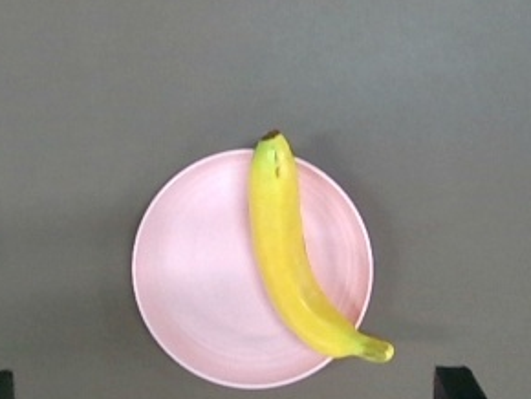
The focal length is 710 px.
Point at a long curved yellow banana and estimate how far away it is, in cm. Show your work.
Location: (297, 295)
Edge pixels: (251, 166), (348, 355)
Size in pixels = √((348 - 251)² + (355 - 166)²) = 212 px
Physical size ≈ 16.4 cm
Depth = focal length × physical size / size in pixels = 710 × 16.4 / 212 = 54.9 cm
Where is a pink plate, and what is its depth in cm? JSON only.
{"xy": [204, 304], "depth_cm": 59.1}
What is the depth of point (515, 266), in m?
0.591
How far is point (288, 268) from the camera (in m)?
0.551
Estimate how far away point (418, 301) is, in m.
0.594
